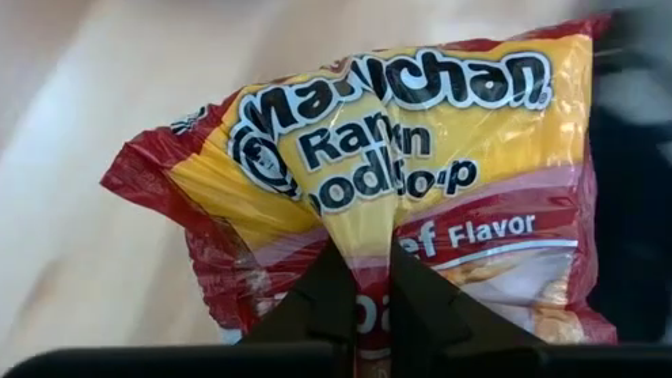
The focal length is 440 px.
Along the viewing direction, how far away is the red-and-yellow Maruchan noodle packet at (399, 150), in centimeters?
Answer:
10.5
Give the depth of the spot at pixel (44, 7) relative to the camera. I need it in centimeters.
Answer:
23.6
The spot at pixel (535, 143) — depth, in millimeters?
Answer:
110
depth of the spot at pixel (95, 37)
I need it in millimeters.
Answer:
250
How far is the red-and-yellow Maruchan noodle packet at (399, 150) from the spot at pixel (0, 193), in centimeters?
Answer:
23.1
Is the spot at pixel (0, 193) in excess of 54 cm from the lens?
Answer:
No.
